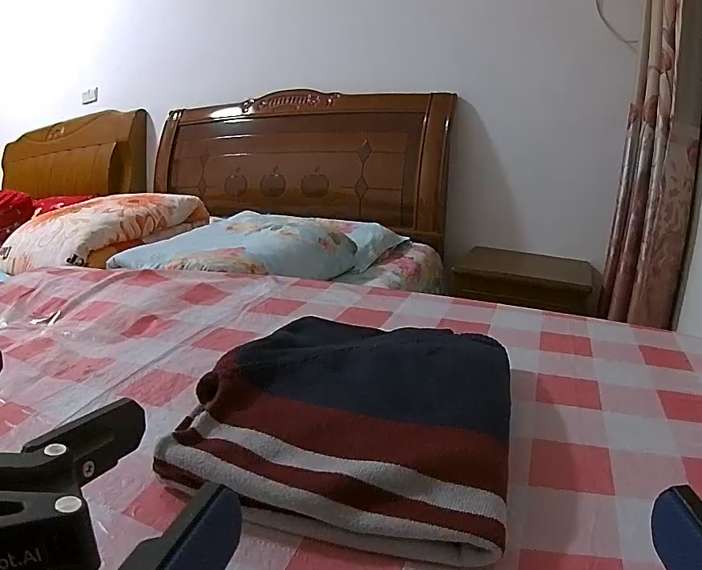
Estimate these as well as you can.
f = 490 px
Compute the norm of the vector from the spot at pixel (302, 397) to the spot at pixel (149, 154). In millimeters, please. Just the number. 2595
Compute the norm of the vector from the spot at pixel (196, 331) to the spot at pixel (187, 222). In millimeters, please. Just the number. 1262
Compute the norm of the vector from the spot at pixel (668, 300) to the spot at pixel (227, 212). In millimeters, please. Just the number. 1862
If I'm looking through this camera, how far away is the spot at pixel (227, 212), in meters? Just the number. 2.253
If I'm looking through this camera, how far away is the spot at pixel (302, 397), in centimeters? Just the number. 30.8
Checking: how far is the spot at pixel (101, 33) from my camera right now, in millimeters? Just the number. 2511
